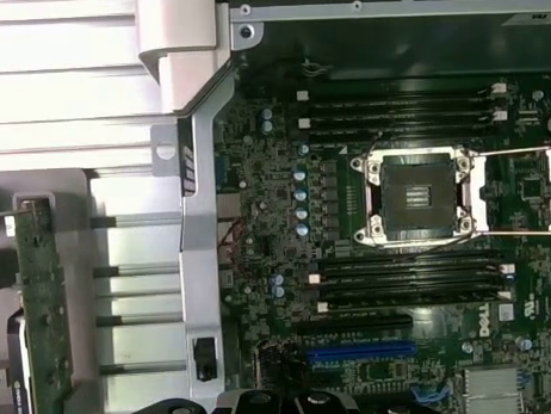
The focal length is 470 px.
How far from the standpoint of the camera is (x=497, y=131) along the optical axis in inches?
14.53

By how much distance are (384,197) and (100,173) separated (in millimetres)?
223

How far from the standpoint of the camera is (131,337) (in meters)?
0.37

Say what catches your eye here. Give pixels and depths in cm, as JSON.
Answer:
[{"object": "motherboard", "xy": [414, 288], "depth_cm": 36.6}, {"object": "gpu", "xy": [43, 325], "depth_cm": 30.3}]

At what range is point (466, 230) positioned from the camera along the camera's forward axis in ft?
1.20

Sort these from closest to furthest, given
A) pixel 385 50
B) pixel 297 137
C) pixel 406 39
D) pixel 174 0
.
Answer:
1. pixel 174 0
2. pixel 406 39
3. pixel 385 50
4. pixel 297 137

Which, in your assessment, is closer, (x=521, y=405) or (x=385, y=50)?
(x=385, y=50)

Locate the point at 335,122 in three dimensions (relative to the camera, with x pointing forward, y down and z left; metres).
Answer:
(0.359, -0.064, -0.045)

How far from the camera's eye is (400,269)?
0.36m

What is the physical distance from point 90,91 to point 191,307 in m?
0.24

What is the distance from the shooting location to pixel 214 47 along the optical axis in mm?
208

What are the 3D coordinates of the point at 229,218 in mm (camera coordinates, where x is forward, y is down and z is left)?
(330, 9, 32)

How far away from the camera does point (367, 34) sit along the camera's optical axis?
24.5 cm

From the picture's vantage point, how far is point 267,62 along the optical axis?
0.29 m

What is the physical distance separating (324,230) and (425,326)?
0.11 meters

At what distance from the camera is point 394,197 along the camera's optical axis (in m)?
0.36

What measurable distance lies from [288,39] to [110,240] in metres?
0.22

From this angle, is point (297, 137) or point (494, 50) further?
point (297, 137)
